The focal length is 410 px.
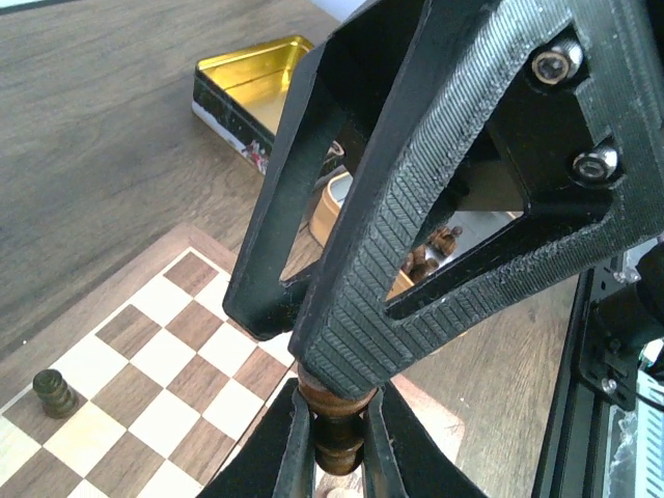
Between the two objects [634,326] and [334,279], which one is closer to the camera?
[334,279]

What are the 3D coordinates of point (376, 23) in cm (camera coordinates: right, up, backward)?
(1.0, 5.5, -9.6)

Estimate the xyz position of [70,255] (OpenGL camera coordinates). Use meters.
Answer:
(-0.208, -0.003, -0.315)

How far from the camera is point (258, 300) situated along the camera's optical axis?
9.4 centimetres

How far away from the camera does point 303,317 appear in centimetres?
6.8

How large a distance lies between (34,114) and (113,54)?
0.131 meters

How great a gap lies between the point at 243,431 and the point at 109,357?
9.9 cm

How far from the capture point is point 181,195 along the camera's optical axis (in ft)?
1.256

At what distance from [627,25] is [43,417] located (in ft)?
0.997

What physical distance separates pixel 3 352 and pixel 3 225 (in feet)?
0.344

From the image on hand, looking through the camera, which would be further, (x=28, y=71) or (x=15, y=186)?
(x=28, y=71)

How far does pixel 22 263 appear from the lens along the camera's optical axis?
300mm

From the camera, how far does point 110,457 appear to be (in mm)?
233

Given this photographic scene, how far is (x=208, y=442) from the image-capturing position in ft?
0.833

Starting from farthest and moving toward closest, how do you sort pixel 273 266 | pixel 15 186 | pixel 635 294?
pixel 635 294 > pixel 15 186 > pixel 273 266

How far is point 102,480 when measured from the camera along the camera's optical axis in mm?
225

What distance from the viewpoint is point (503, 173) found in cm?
10.9

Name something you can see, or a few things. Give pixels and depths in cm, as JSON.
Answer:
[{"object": "gold tin", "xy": [249, 93], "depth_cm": 49.8}, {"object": "board", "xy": [156, 363], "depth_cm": 26.9}]
